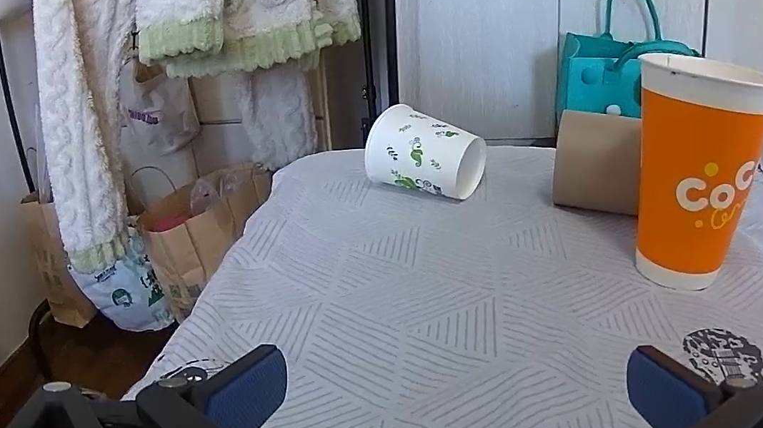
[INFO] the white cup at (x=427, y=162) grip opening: 6.0 centimeters.
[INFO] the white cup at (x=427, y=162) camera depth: 41.1 centimeters.
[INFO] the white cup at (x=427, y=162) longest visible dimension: 10.0 centimeters.
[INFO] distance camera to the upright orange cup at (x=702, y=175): 27.4 centimeters.
